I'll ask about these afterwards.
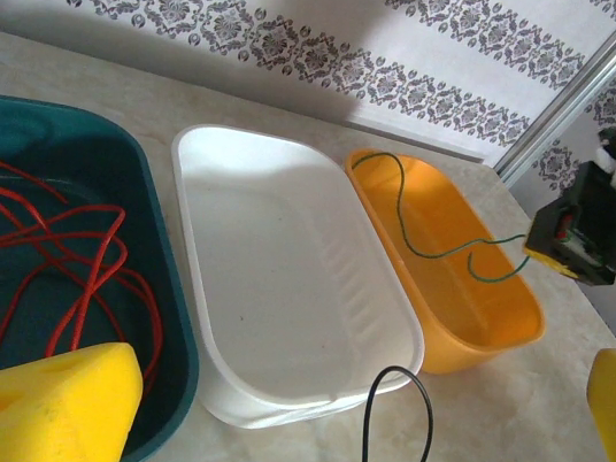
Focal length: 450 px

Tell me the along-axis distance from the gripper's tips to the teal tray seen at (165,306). Measured along the approach axis, the fingertips are short of the teal tray seen at (165,306) by 13.6 centimetres.
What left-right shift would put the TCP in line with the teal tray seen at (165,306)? The lateral shift required before the jaws line up with the teal tray seen at (165,306) is 11.3 centimetres left.
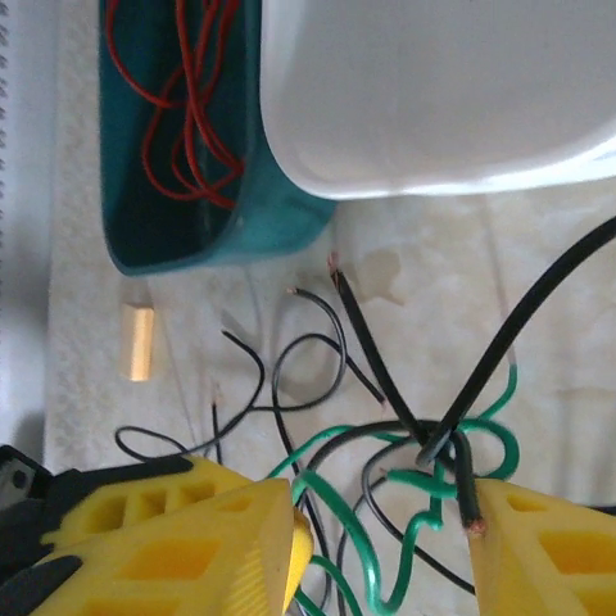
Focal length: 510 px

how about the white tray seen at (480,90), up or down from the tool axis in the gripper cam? As shown by the wrist cam, the gripper reaches the white tray seen at (480,90) in aim by moving up.
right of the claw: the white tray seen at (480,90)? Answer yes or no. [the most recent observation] yes
